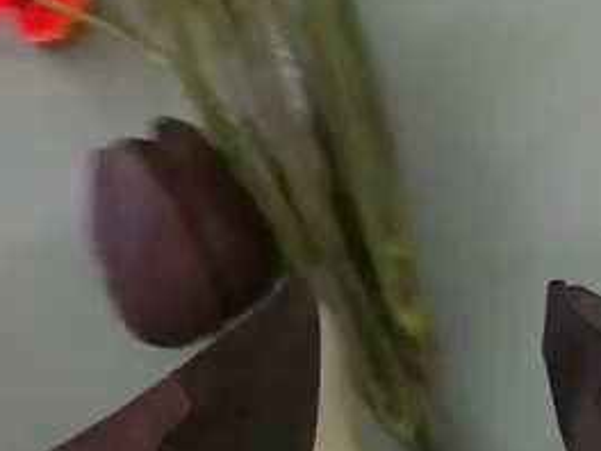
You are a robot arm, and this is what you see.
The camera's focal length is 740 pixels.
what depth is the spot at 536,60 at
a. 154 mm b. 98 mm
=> a.
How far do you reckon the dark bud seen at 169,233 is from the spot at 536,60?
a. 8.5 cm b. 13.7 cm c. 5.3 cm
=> a.
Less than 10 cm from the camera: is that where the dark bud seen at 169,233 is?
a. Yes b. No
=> b.
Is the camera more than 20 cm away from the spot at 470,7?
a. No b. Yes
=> a.
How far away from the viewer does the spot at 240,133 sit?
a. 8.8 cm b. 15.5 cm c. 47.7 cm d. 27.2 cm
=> b.
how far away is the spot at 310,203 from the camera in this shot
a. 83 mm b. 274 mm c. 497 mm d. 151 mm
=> d.
